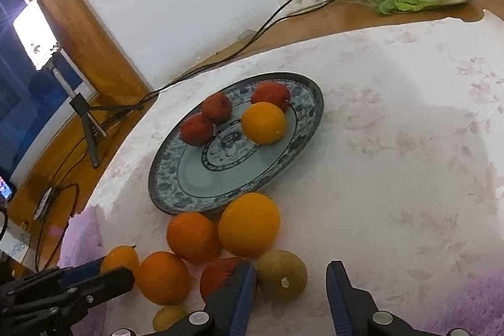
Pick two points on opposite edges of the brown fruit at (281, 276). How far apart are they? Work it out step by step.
Real size ~ 2.8 cm
Edge pixels: (278, 249), (286, 304)
Size in pixels = sqrt((286 - 278)**2 + (304 - 249)**2) = 56 px
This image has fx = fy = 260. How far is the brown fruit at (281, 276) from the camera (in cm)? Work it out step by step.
Distance from the camera = focal length * real size / size in pixels = 260 * 2.8 / 56 = 13.0 cm
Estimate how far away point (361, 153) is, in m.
0.18
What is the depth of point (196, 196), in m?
0.20
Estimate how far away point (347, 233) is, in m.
0.15
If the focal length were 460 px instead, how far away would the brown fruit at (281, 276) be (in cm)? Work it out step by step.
Distance from the camera = focal length * real size / size in pixels = 460 * 2.8 / 56 = 23.0 cm
